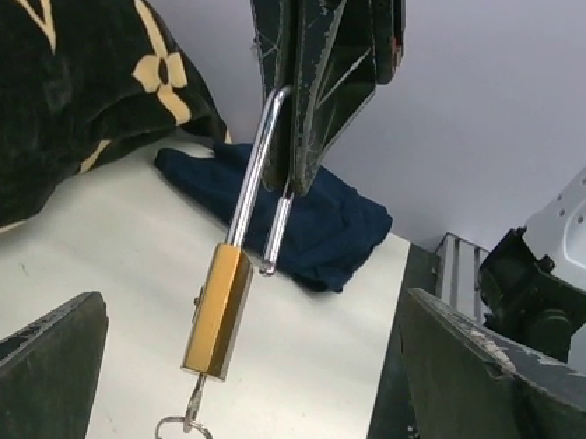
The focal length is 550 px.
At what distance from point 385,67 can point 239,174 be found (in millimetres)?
406

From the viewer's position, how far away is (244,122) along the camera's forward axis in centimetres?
81.0

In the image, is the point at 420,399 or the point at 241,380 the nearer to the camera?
the point at 420,399

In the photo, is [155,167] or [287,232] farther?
[155,167]

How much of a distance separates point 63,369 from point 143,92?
502mm

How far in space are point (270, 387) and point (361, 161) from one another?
16.86 inches

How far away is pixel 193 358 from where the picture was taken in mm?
176

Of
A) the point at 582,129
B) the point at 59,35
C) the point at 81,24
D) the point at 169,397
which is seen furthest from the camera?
the point at 582,129

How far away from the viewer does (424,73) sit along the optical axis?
2.327 feet

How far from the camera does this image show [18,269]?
1.423 feet

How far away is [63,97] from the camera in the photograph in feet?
1.469

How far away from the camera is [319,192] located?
24.61 inches

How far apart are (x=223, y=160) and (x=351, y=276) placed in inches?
9.47

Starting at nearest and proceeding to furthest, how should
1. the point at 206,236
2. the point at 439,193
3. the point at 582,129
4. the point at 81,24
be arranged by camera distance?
the point at 81,24 < the point at 206,236 < the point at 582,129 < the point at 439,193

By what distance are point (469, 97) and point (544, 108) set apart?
90mm

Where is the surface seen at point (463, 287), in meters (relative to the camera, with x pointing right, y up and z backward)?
(0.206, -0.083, -0.672)

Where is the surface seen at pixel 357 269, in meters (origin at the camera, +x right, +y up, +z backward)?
(0.070, -0.055, -0.610)

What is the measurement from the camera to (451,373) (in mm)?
109

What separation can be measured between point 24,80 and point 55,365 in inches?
14.37

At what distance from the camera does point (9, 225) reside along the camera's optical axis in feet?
1.351

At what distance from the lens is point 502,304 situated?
43.5cm

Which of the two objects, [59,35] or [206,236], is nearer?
[59,35]

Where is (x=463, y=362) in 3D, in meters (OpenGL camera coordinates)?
(0.032, -0.027, -0.103)
